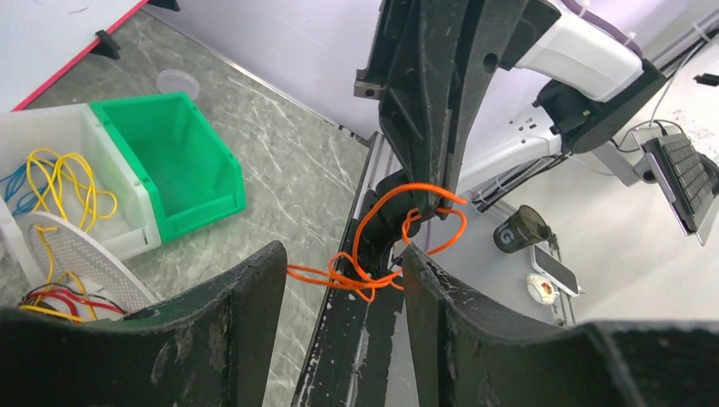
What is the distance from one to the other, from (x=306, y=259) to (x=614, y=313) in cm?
134.7

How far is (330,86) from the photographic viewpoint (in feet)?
2.549

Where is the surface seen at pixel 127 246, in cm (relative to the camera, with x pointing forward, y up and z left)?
(39.7, -4.4, 25.3)

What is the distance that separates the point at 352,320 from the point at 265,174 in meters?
0.271

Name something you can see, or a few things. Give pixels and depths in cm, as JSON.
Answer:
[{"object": "white bin", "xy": [59, 140], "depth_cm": 42.4}]

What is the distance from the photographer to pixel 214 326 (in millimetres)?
75

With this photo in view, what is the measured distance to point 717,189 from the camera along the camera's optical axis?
0.726m

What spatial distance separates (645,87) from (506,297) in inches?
18.26

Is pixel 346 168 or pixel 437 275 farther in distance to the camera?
pixel 346 168

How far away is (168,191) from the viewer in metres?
0.498

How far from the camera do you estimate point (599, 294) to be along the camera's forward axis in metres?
1.309

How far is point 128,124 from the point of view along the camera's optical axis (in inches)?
18.72

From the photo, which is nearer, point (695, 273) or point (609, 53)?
point (609, 53)

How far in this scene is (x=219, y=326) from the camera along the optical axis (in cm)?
7.8

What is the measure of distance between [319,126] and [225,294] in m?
0.682

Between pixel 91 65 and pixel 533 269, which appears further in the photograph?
pixel 533 269

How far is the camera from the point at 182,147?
0.546 meters

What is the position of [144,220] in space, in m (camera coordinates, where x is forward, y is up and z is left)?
(0.407, -0.016, 0.239)
